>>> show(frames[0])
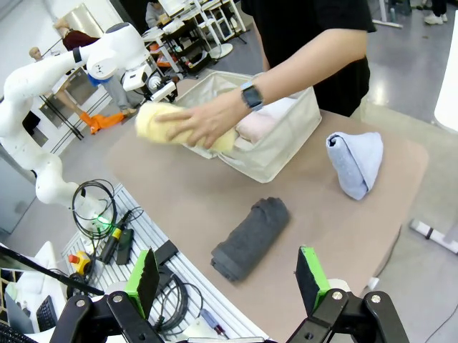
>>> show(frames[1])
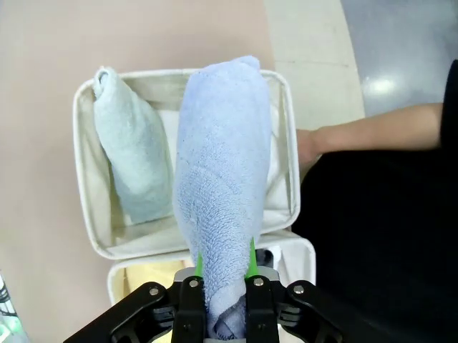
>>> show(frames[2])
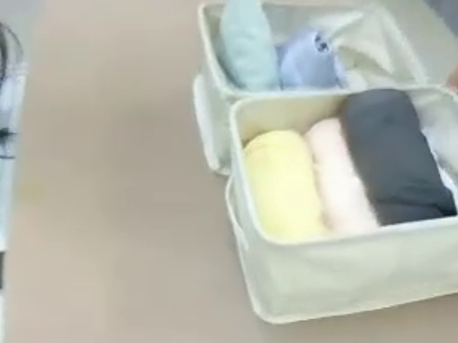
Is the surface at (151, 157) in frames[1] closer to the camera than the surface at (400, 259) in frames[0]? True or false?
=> true
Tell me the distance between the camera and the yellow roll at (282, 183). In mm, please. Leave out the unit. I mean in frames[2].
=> 624
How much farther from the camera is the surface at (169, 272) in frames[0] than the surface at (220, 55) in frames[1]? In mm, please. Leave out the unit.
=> 368
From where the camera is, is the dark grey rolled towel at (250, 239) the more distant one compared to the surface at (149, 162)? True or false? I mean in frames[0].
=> false
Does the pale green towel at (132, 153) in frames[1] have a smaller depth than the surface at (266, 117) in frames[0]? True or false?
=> true
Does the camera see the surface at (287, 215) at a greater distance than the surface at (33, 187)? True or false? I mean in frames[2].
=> false
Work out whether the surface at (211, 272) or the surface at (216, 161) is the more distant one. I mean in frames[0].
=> surface at (216, 161)
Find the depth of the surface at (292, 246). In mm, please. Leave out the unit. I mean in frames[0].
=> 559
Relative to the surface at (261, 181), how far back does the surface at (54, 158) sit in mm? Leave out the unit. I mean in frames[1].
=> 209
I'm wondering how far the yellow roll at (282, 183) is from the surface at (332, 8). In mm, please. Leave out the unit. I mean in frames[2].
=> 356
